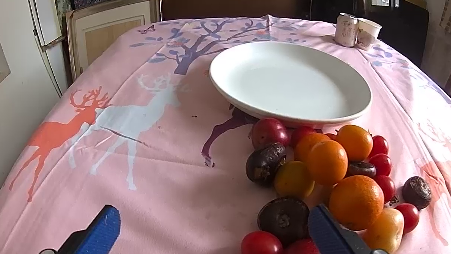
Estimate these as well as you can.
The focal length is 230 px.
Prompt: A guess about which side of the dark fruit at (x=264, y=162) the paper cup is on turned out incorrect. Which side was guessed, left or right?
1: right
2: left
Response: 2: left

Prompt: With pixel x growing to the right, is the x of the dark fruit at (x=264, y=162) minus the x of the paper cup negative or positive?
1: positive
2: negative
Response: 2: negative

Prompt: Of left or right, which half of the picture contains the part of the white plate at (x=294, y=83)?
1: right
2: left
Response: 1: right

